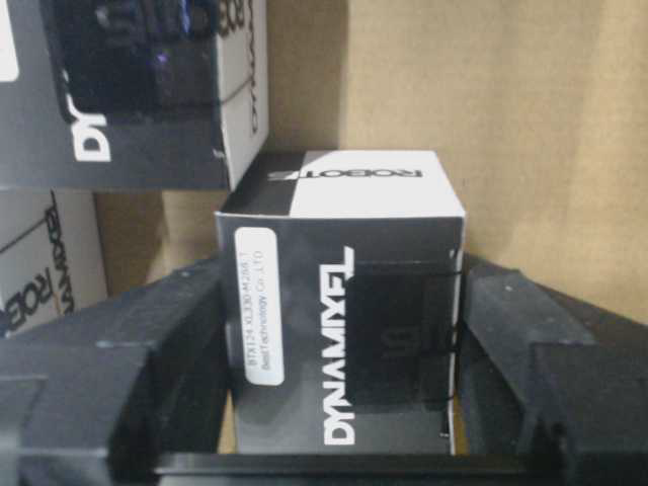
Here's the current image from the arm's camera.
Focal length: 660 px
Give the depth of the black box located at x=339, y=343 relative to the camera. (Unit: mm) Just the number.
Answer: 138
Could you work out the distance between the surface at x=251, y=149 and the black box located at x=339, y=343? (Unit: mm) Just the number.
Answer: 49
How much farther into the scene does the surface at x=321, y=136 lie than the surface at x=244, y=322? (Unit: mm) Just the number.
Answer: 34
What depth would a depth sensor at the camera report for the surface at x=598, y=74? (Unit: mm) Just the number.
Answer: 162
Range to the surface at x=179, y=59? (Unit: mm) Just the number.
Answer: 115
